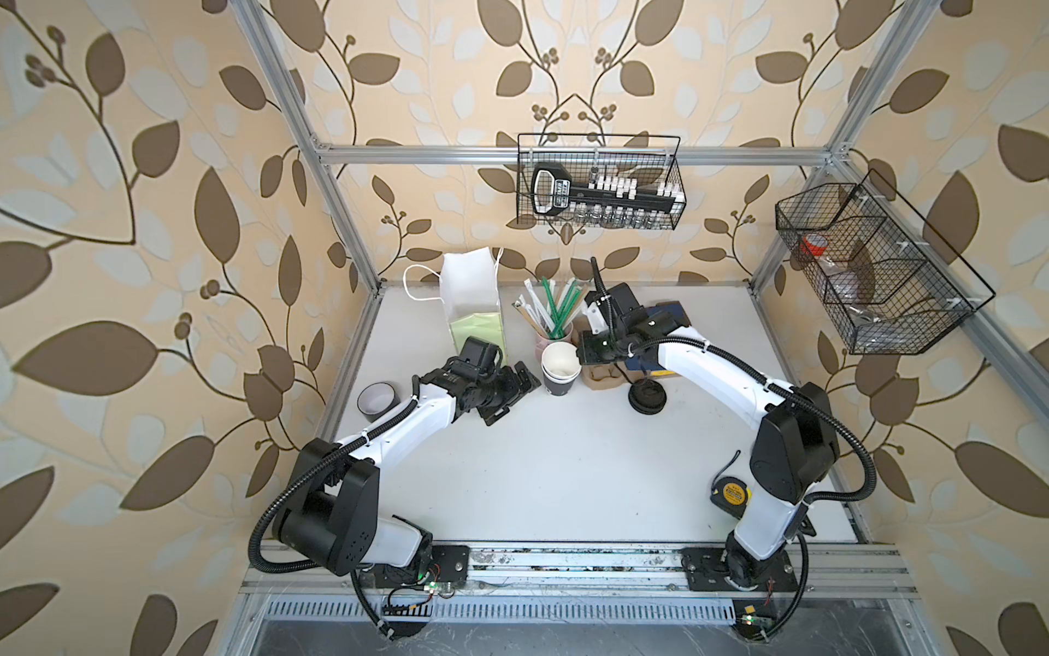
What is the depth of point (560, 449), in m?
0.902
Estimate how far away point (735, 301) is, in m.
1.198
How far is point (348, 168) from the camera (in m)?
0.980
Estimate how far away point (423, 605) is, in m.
0.742
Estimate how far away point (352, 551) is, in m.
0.435
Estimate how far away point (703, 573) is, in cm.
74.4
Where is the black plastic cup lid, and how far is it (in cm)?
(646, 396), 96.3 cm
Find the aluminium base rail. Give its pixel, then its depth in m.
(844, 585), 0.741 m
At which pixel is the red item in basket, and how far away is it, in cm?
(813, 244), 89.0 cm
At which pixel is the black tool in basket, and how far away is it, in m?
(553, 193), 0.861 m
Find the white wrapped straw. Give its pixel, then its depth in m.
(542, 309), 0.980 m
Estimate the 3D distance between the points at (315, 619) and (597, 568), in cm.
51.6
